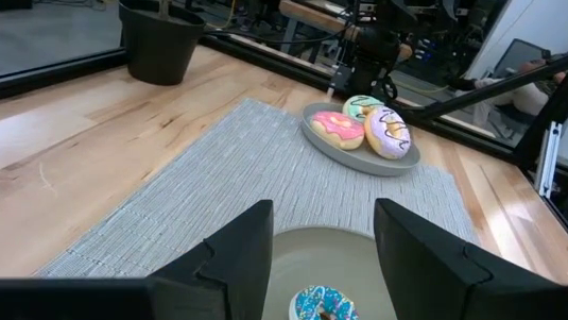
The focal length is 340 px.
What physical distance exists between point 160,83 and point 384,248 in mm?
498

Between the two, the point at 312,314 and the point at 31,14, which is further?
the point at 31,14

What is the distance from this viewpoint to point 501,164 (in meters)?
0.676

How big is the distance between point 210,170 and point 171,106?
150 mm

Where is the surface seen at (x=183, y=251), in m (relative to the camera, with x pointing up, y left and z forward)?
(-0.072, 0.080, 0.275)

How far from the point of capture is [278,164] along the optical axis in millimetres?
429

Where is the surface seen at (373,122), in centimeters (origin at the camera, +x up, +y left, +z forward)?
(5.6, -13.4, 51.2)

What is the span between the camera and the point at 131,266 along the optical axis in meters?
0.250

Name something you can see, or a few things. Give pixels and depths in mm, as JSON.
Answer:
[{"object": "blue donut", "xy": [325, 316], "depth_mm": 236}]

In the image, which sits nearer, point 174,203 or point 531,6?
point 174,203

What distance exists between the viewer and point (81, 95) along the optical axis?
43.2cm

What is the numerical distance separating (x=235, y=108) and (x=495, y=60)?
4.365m

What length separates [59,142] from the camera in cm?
34.3

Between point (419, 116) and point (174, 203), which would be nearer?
point (174, 203)

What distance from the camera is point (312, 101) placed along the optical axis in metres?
0.658

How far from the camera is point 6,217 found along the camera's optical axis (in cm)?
25.6

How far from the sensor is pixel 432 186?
0.497 meters

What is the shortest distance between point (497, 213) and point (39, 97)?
0.617 meters
